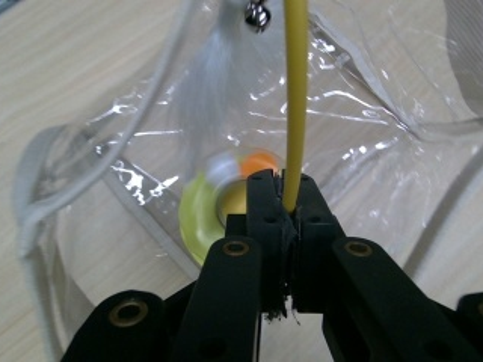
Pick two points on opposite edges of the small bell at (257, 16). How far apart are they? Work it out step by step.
True span ~ 2.4 cm
Edges: (245, 16), (270, 16)
Span in the image = 270 - 245 = 25 px
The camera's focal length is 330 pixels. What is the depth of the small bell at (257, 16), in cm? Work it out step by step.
Depth = focal length * true span / span in the image = 330 * 2.4 / 25 = 31.7 cm
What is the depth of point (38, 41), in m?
0.30
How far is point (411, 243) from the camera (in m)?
0.30
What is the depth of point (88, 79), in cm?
29.7
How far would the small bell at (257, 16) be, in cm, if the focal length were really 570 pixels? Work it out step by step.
Depth = focal length * true span / span in the image = 570 * 2.4 / 25 = 54.7 cm
